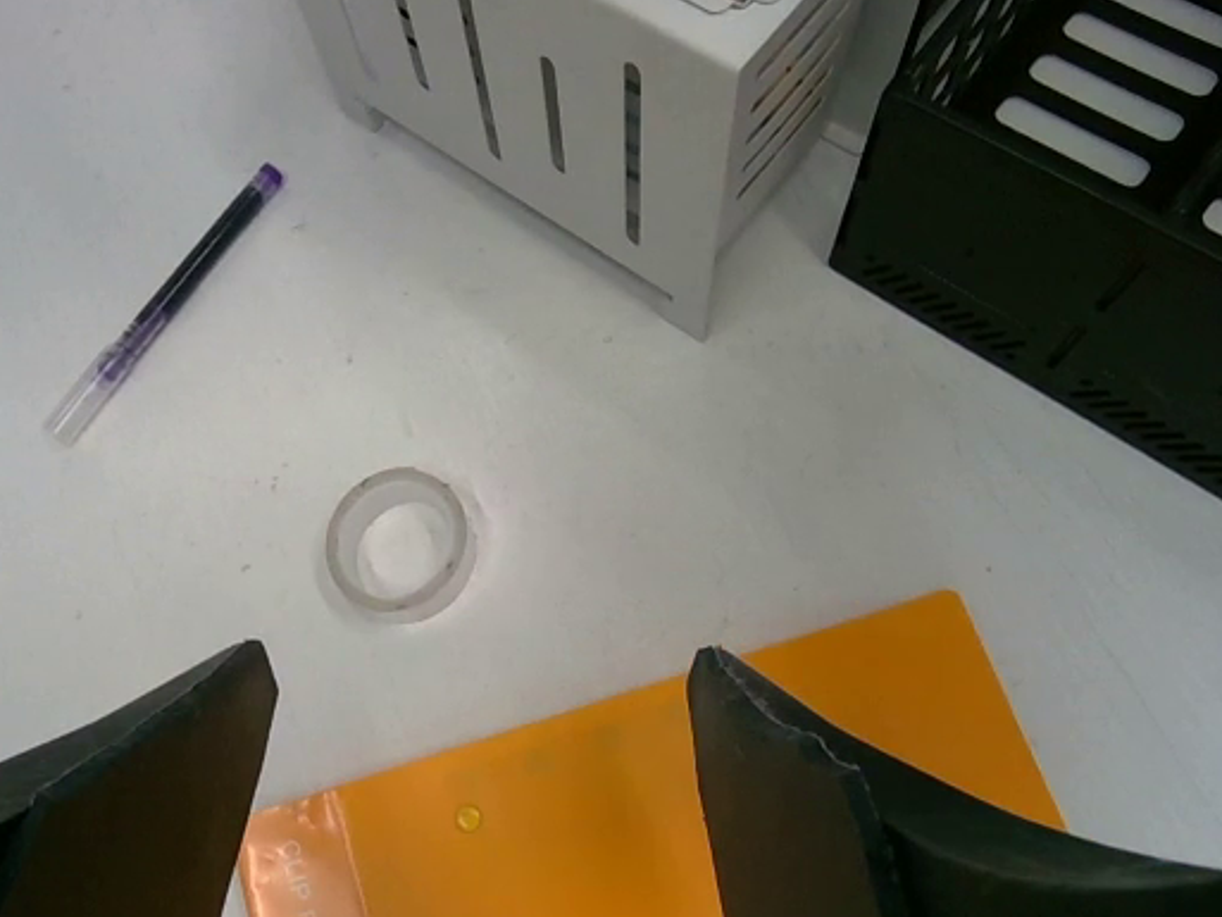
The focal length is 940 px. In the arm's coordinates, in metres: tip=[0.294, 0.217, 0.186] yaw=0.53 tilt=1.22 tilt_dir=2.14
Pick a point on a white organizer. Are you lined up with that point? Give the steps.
White organizer: at (641, 110)
Spot straight below the gripper: (547, 776)
Gap right in the image ≈ 0.033 m
Gap up in the image ≈ 0.171 m
Image right, in the arm's axes = (cos(yaw), sin(yaw)) = (cos(0.53), sin(0.53)) = (0.863, 0.506)
Image up, in the arm's axes = (-sin(yaw), cos(yaw)) = (-0.506, 0.863)
Move = gap right · image right + gap up · image up = 0.033 · (0.863, 0.506) + 0.171 · (-0.506, 0.863) = (-0.058, 0.164) m
New position = tip + move = (0.294, 0.217) + (-0.058, 0.164) = (0.236, 0.381) m
Distance to move = √((-0.058)² + 0.164²) = 0.174 m
Lined up (within 0.02 m)? 0.174 ≥ 0.02, so no
